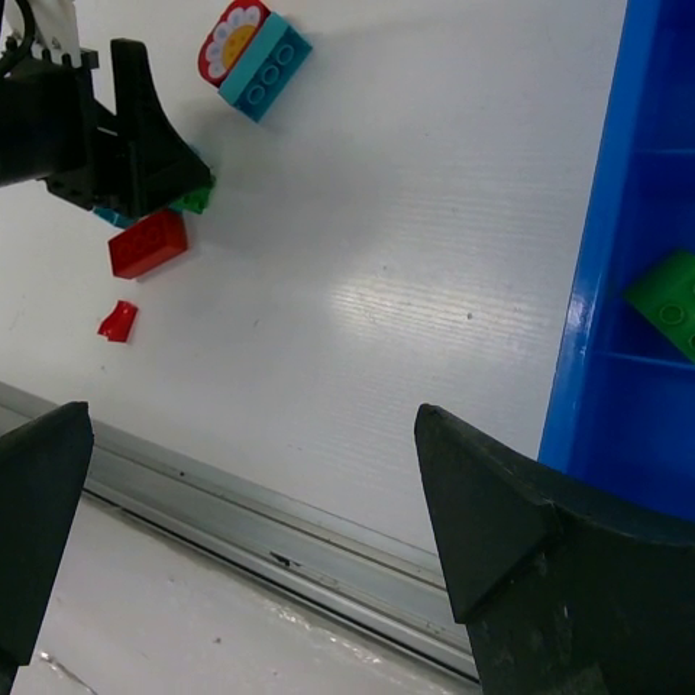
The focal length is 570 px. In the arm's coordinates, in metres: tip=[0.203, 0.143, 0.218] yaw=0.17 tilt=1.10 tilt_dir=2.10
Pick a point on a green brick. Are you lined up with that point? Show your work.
Green brick: at (681, 296)
Going straight down, the gripper lands at: (472, 413)
Error right in the image ≈ 0.098 m
Error up in the image ≈ 0.051 m
Image right, in the arm's axes = (cos(yaw), sin(yaw)) = (cos(0.17), sin(0.17)) = (0.986, 0.169)
Image up, in the arm's axes = (-sin(yaw), cos(yaw)) = (-0.169, 0.986)
Move = error right × image right + error up × image up = 0.098 × (0.986, 0.169) + 0.051 × (-0.169, 0.986) = (0.088, 0.067) m
New position = tip + move = (0.203, 0.143) + (0.088, 0.067) = (0.291, 0.210) m
Distance to move = √(0.088² + 0.067²) = 0.111 m
Lined up (within 0.02 m)? 0.111 ≥ 0.02, so no
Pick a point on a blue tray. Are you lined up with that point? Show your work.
Blue tray: at (634, 416)
Going straight down, the gripper lands at: (472, 413)
Error right in the image ≈ 0.077 m
Error up in the image ≈ -0.001 m
Image right, in the arm's axes = (cos(yaw), sin(yaw)) = (cos(0.17), sin(0.17)) = (0.986, 0.169)
Image up, in the arm's axes = (-sin(yaw), cos(yaw)) = (-0.169, 0.986)
Move = error right × image right + error up × image up = 0.077 × (0.986, 0.169) + (-0.001) × (-0.169, 0.986) = (0.076, 0.012) m
New position = tip + move = (0.203, 0.143) + (0.076, 0.012) = (0.279, 0.155) m
Distance to move = √(0.076² + 0.012²) = 0.077 m
Lined up (within 0.02 m)? 0.077 ≥ 0.02, so no
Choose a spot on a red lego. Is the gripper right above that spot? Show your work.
Red lego: at (155, 238)
Going straight down, the gripper lands at: (472, 413)
Error right in the image ≈ -0.223 m
Error up in the image ≈ 0.130 m
Image right, in the arm's axes = (cos(yaw), sin(yaw)) = (cos(0.17), sin(0.17)) = (0.986, 0.169)
Image up, in the arm's axes = (-sin(yaw), cos(yaw)) = (-0.169, 0.986)
Move = error right × image right + error up × image up = -0.223 × (0.986, 0.169) + 0.130 × (-0.169, 0.986) = (-0.242, 0.090) m
New position = tip + move = (0.203, 0.143) + (-0.242, 0.090) = (-0.039, 0.233) m
Distance to move = √((-0.242)² + 0.090²) = 0.258 m
Lined up (within 0.02 m)? 0.258 ≥ 0.02, so no
